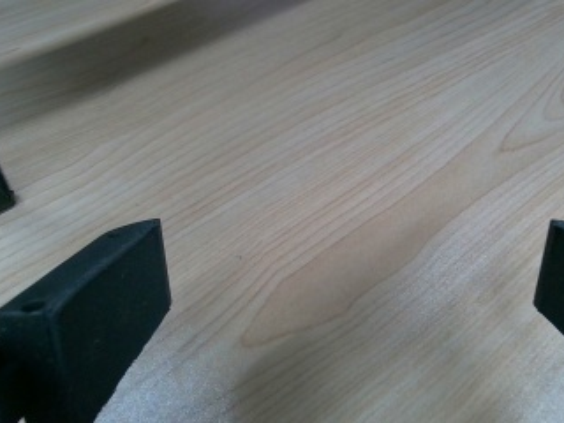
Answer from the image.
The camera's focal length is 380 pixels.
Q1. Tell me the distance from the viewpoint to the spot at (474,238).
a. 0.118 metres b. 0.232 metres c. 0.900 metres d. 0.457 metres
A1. a.

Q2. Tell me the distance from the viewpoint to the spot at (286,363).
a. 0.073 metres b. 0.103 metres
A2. b.

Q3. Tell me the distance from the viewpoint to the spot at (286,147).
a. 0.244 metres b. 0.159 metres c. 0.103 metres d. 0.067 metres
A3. b.

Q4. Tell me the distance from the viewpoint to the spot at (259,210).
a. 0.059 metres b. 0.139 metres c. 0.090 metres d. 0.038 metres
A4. b.

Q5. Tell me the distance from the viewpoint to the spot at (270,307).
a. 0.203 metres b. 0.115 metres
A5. b.

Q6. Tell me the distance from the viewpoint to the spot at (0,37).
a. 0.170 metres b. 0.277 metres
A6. b.

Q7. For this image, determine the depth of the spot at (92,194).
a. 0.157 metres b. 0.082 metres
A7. a.

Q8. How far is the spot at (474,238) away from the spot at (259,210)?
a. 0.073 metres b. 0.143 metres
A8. a.

